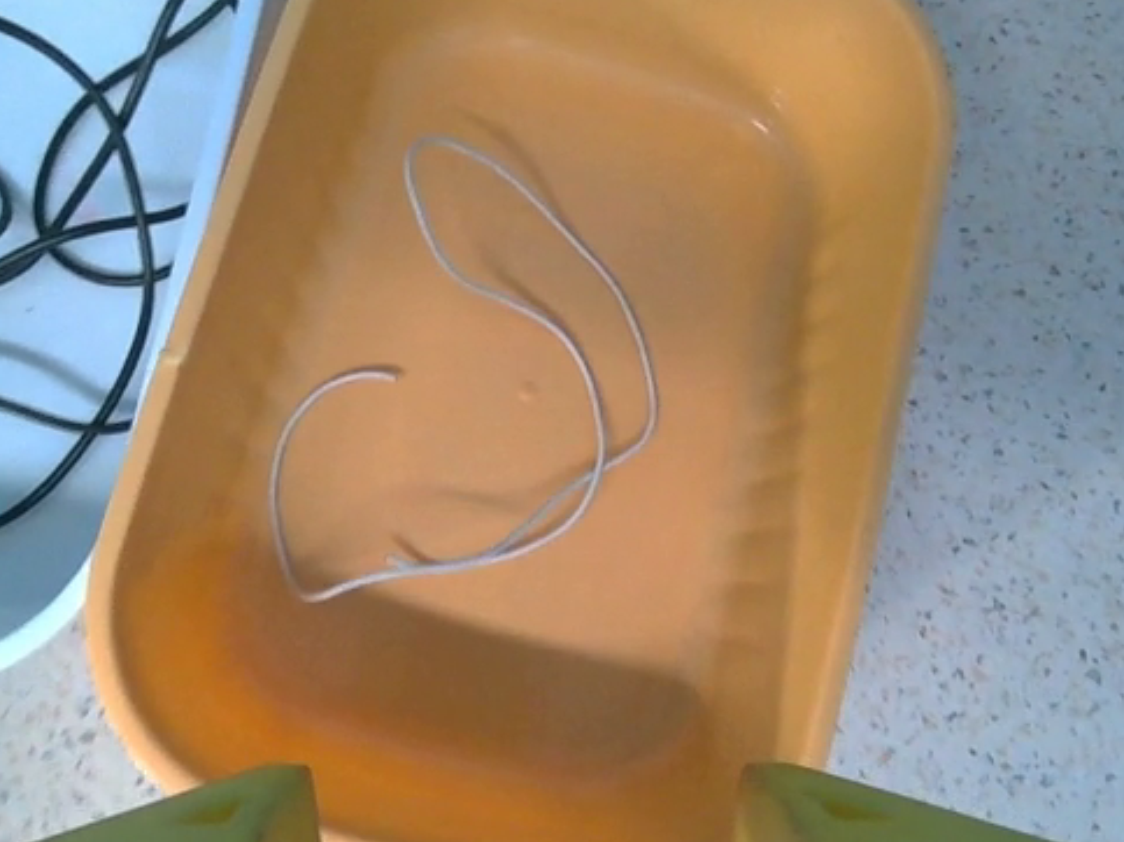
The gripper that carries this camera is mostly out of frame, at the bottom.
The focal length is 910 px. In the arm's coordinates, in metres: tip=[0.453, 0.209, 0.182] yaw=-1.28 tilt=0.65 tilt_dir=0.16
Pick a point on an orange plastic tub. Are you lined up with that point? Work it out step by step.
Orange plastic tub: pixel (527, 731)
Going straight down, the gripper lands at: (465, 705)
Gap right in the picture ≈ 0.017 m
Gap up in the picture ≈ -0.007 m
Picture right, in the arm's axes = (cos(yaw), sin(yaw)) = (cos(-1.28), sin(-1.28)) = (0.287, -0.958)
Picture up, in the arm's axes = (-sin(yaw), cos(yaw)) = (0.958, 0.287)
Move = gap right × picture right + gap up × picture up = 0.017 × (0.287, -0.958) + (-0.007) × (0.958, 0.287) = (-0.002, -0.018) m
Target = tip + move = (0.453, 0.209) + (-0.002, -0.018) = (0.451, 0.191) m
Length of the move = √((-0.002)² + (-0.018)²) = 0.018 m
Lined up (within 0.02 m)? 0.018 < 0.02, so yes
